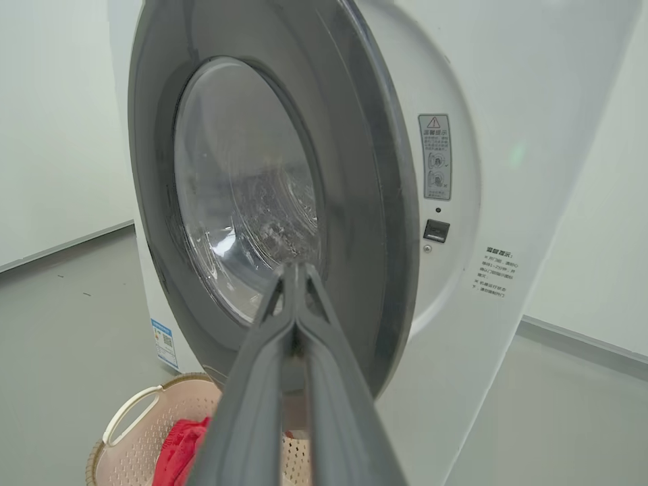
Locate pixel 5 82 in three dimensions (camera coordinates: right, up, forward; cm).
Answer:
(-77.1, 39.4, 69.1)

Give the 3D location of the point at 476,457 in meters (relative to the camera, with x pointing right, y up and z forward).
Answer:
(0.280, -0.395, 0.640)

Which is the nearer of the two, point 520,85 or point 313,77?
point 313,77

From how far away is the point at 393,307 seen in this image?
195 millimetres

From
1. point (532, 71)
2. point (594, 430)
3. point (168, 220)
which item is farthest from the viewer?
point (594, 430)

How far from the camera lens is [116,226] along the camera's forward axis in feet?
3.648

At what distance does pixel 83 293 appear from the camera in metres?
0.891

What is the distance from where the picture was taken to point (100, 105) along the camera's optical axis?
0.932 meters

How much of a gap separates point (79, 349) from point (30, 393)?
135 millimetres

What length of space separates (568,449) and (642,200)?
525 millimetres

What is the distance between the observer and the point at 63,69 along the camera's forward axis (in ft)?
2.635

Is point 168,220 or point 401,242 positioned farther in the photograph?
point 168,220

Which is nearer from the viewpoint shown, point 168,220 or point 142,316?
point 168,220

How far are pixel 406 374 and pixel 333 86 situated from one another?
0.339 m

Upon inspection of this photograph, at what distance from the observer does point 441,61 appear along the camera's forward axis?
287 mm

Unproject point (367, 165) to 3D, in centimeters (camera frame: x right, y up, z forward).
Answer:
(2.3, 4.2, 18.3)

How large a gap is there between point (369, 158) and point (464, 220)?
18.7 centimetres

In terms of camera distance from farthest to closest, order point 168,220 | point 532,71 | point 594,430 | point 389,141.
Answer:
point 594,430
point 168,220
point 532,71
point 389,141

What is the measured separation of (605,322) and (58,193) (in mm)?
1502

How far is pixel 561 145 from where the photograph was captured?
0.270 m

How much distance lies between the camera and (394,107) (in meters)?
0.171

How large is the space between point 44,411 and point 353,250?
73.5 cm

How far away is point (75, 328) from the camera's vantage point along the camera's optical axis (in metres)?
0.769
